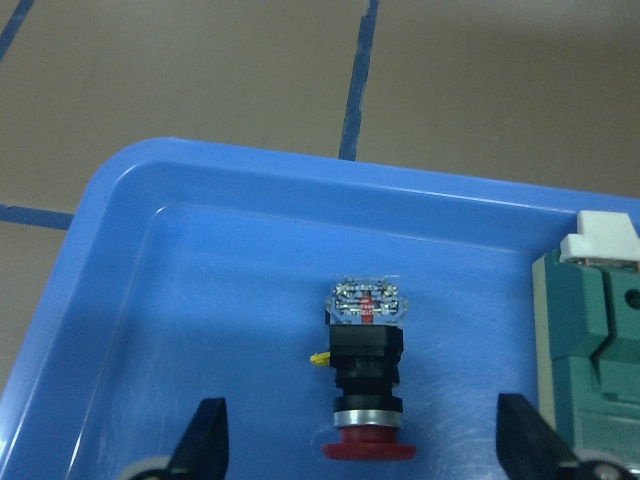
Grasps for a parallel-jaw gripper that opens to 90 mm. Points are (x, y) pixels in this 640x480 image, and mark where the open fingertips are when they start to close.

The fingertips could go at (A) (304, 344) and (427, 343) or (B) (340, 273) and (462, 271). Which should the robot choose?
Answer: A

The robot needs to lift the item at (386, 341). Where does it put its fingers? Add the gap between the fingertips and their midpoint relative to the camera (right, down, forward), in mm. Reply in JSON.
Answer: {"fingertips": [[303, 359], [423, 362]], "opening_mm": 55, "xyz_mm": [18, 55, 211]}

